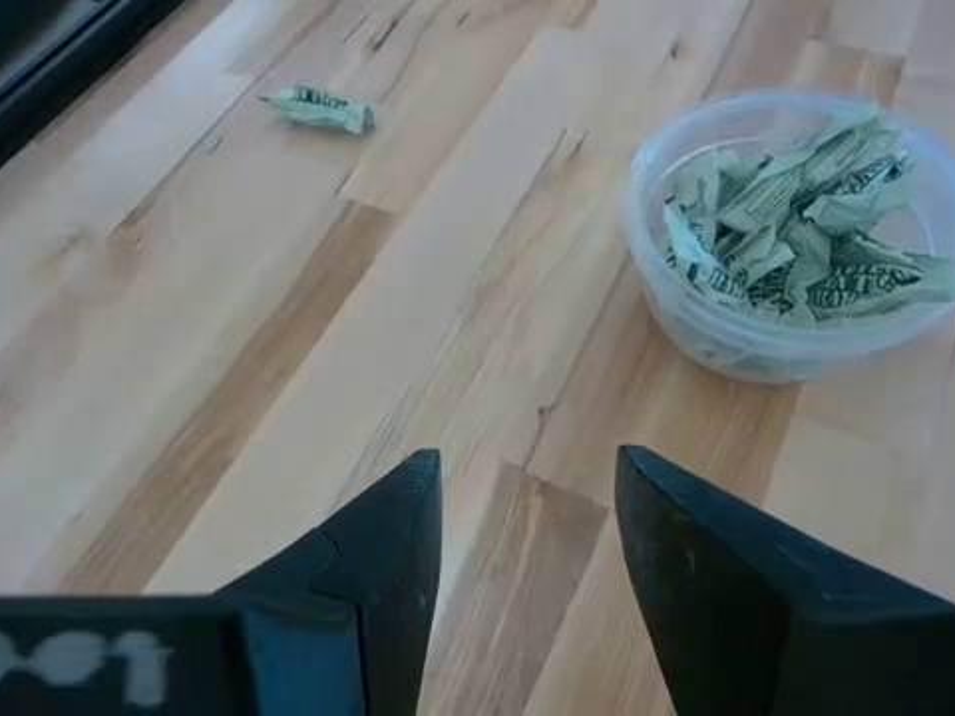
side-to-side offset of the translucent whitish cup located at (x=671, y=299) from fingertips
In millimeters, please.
right by 49 mm
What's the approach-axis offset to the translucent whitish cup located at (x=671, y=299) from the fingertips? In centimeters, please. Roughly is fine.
approx. 9 cm
